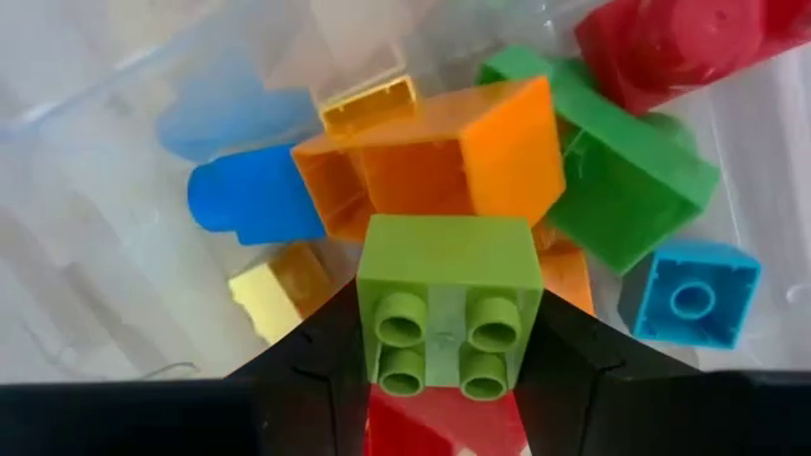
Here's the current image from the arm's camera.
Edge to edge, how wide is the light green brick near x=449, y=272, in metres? 0.032 metres.
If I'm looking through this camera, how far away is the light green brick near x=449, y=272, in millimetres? 75 millimetres.
